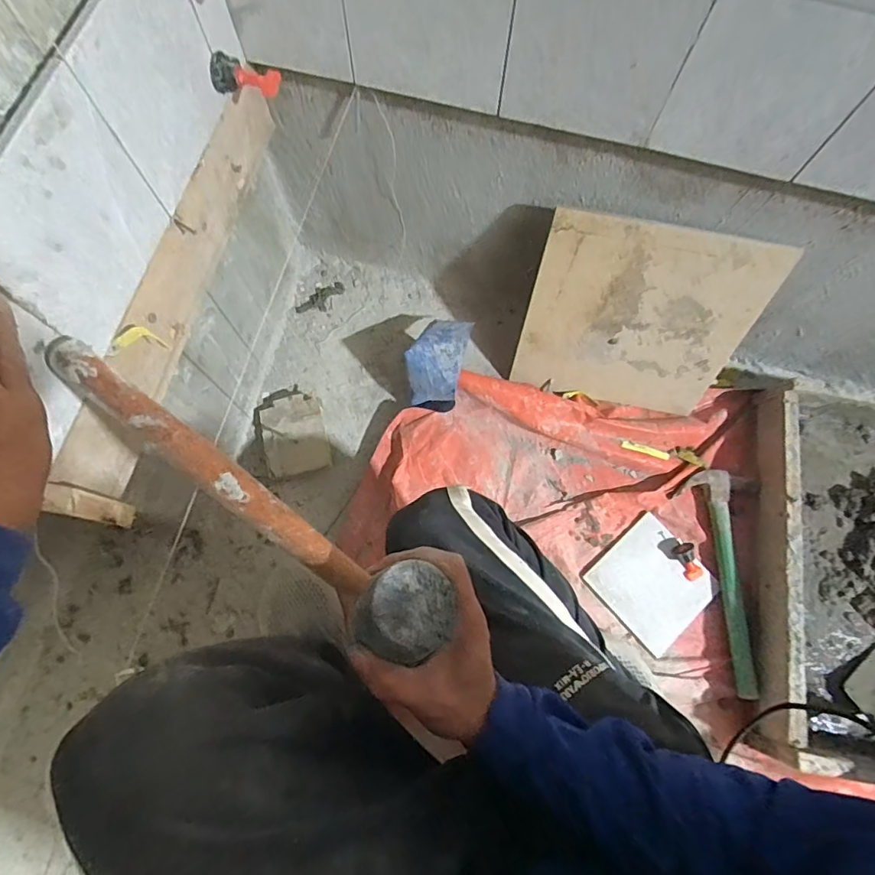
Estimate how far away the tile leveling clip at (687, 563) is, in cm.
75.5
